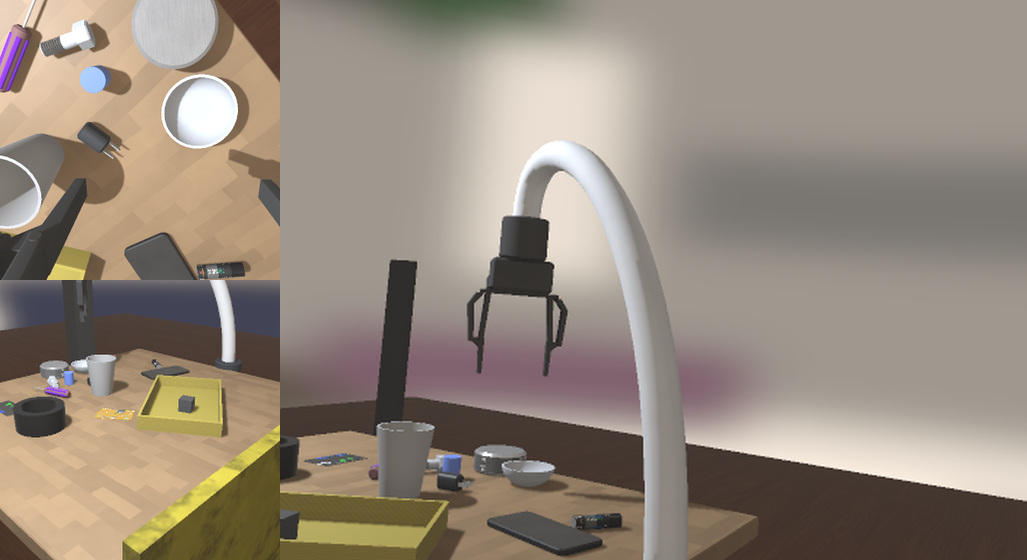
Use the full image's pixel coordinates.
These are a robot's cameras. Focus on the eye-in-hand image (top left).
Q: What advance is still needed to bring the fingertips level with the cup near (8,183) (cm)? Round it. Just the number.
A: 13
Q: What advance is still needed to bring the fingertips level with the bowl near (199,111) (cm)? Round it. Just the number.
A: 17
Q: What advance is still needed to bring the fingertips level with the battery near (220,271) (cm)? Round it. Just the number.
A: 16
Q: For the fingers to point straight at the bowl near (199,111), how much horizontal and vertical travel is needed (cm)? Round it. Just the number. Count right and up as positive.
A: [4, 1]
Q: From the gripper's perspective, how far above or below its aim is the battery near (220,271) (cm)? Round it. Just the number. Count up as positive.
A: -22
